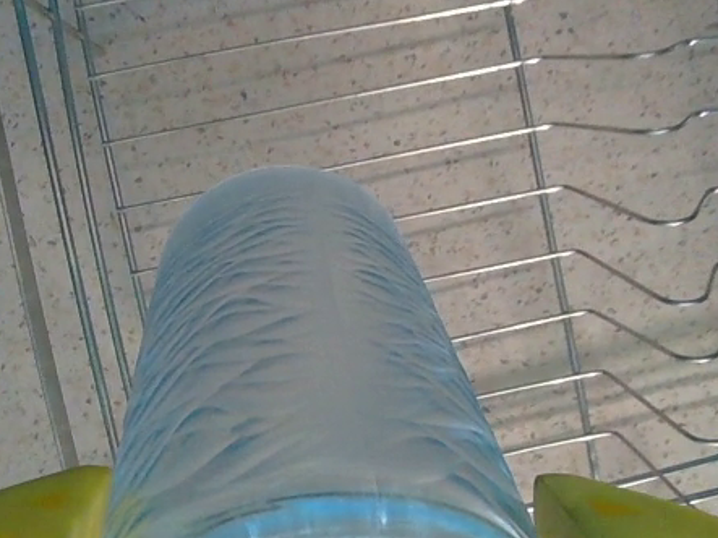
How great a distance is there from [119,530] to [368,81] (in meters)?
0.274

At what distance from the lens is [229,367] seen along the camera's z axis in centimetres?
9.9

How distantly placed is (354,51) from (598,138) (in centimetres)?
13.5

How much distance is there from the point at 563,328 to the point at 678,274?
0.069 metres

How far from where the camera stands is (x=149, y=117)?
30.0 centimetres

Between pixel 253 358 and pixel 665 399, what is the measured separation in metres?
0.309

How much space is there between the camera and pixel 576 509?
0.253 ft

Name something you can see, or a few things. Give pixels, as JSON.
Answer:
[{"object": "clear ribbed cup", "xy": [286, 402]}]

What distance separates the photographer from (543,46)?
330 mm

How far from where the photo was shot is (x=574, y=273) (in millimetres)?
335

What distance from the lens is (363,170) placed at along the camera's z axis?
31.7 centimetres

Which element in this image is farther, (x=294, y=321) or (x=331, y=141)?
(x=331, y=141)

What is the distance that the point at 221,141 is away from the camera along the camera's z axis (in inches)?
12.05

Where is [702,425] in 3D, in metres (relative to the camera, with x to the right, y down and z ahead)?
(0.184, 0.084, 0.349)

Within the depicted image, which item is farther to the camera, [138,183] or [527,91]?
[527,91]

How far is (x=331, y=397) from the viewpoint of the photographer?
0.300 ft

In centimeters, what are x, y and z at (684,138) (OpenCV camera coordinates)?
(17.1, -6.9, 34.3)

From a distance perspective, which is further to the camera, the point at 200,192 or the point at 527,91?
the point at 527,91
